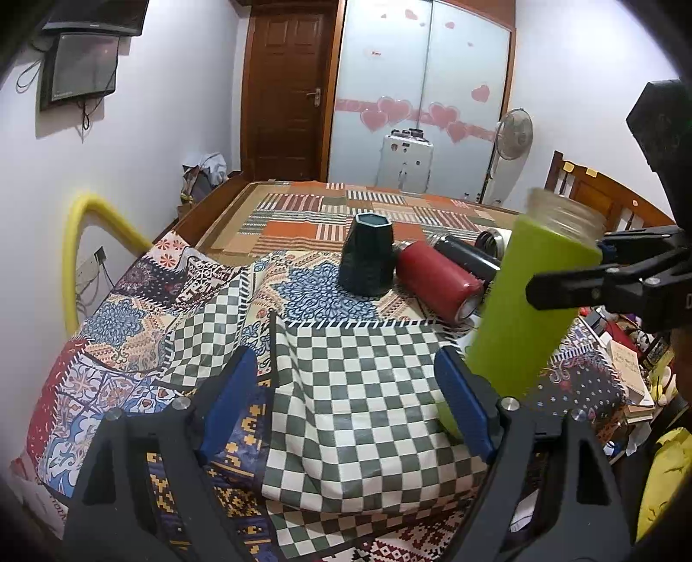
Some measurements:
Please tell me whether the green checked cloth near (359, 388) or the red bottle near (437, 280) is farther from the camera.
Probably the red bottle.

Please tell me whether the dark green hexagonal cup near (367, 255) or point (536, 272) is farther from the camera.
Probably the dark green hexagonal cup near (367, 255).

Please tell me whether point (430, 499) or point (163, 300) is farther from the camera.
Probably point (163, 300).

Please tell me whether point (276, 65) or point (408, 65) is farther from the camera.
Probably point (276, 65).

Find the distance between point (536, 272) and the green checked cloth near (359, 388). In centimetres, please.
They're about 16.9 cm apart.

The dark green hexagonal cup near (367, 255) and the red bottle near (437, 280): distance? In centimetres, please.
Straight line: 8.5 cm.

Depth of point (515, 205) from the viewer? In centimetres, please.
I'd say 182.3 cm.

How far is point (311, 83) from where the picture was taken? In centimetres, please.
Somewhere near 208.6 cm.

